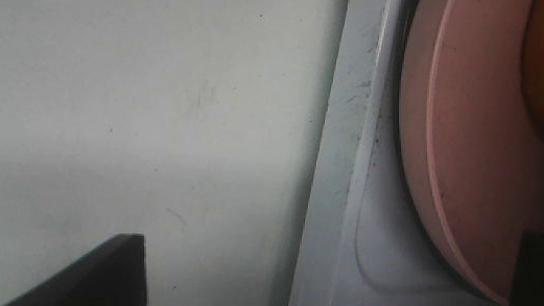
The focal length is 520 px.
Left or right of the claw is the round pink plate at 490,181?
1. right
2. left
1
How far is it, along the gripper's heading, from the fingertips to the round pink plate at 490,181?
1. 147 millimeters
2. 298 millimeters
1
